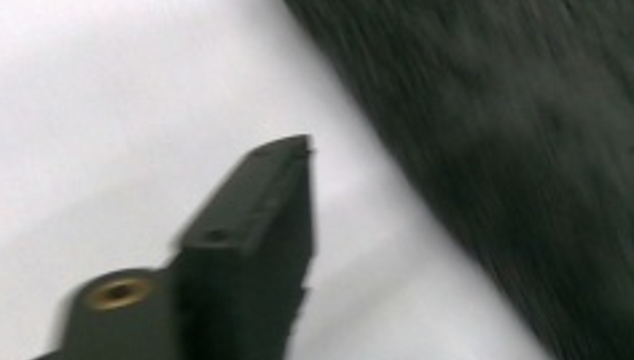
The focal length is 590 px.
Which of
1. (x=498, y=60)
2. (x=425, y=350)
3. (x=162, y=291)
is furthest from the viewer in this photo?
(x=498, y=60)

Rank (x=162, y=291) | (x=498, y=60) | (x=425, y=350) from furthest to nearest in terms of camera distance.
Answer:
(x=498, y=60) → (x=425, y=350) → (x=162, y=291)

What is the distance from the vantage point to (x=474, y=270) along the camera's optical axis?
0.480ft

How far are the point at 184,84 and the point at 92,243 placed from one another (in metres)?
0.05

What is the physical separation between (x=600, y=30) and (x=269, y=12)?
0.10 m

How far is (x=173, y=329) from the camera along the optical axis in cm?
6.2

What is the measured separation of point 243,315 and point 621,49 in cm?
14.7

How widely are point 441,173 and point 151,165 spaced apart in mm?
76

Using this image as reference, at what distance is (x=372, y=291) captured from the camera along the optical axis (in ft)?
0.48

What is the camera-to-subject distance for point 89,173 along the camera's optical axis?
16.2 centimetres

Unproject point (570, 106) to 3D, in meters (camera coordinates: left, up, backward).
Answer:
(-0.071, 0.020, -0.153)

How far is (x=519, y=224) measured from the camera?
144 millimetres

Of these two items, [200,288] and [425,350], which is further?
[425,350]

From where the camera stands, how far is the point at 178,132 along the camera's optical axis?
16.5 centimetres

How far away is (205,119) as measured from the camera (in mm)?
167

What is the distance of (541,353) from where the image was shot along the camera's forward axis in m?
0.14

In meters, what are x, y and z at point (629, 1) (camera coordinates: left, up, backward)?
(-0.099, 0.057, -0.169)

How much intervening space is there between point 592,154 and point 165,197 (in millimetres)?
112

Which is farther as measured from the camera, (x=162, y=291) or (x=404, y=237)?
(x=404, y=237)

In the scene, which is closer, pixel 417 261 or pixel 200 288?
pixel 200 288

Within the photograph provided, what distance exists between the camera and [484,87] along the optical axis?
157 mm

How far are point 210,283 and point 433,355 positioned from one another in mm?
87

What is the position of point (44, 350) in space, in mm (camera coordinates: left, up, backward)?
(60, -38, -145)
